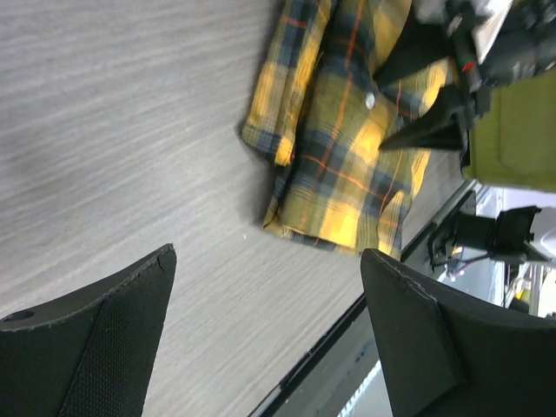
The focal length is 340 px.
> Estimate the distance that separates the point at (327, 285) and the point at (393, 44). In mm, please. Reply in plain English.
Going straight from the point at (327, 285) to the point at (393, 44) covers 266 mm.
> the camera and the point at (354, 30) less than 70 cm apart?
yes
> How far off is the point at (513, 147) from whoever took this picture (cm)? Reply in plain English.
In camera coordinates, the point at (513, 147) has a depth of 54.4 cm.
